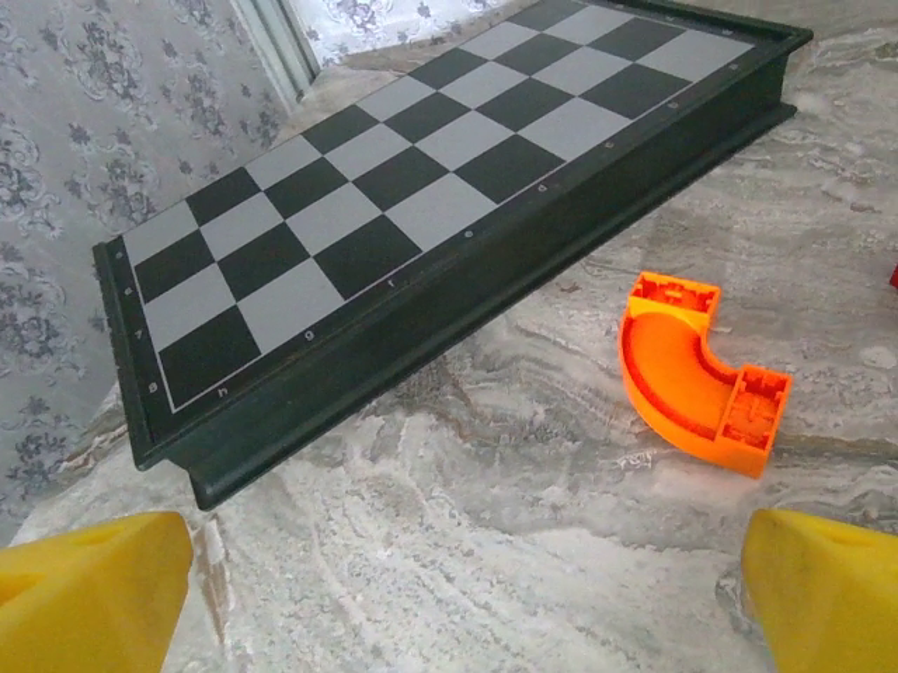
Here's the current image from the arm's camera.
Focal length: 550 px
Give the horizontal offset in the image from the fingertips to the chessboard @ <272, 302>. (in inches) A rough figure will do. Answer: left by 3 in
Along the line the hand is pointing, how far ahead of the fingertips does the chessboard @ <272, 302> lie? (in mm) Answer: approximately 155 mm
